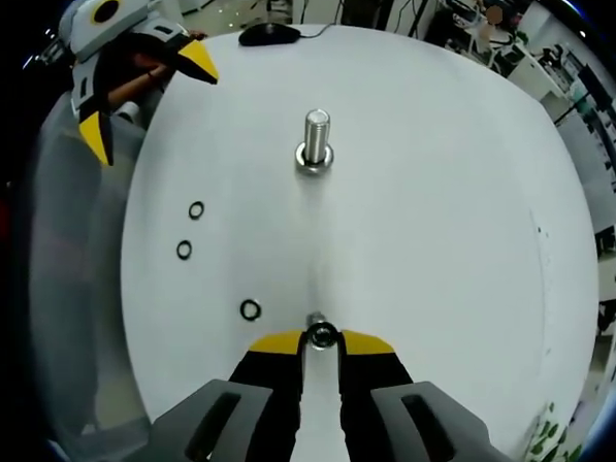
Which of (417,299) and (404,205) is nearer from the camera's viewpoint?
(417,299)

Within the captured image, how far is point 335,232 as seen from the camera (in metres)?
0.191

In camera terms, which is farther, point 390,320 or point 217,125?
point 217,125

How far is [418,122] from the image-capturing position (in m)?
0.231

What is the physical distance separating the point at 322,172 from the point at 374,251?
0.288 feet

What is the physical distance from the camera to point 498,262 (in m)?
0.187

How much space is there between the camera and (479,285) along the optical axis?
18.0 cm

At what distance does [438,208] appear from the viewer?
0.200 metres

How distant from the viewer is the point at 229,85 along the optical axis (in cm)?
24.3

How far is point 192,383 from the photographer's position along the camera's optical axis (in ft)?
0.491

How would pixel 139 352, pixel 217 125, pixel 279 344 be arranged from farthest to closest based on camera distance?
pixel 217 125 → pixel 139 352 → pixel 279 344

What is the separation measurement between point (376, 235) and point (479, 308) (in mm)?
149

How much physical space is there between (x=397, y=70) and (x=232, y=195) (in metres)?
0.320

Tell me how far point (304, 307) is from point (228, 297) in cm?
6.6

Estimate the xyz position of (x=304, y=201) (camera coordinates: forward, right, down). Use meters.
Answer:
(0.197, -0.003, -0.027)

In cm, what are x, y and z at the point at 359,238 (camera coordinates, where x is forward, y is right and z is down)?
(19.0, 4.5, 0.7)

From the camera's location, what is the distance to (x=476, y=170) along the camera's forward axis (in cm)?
21.8
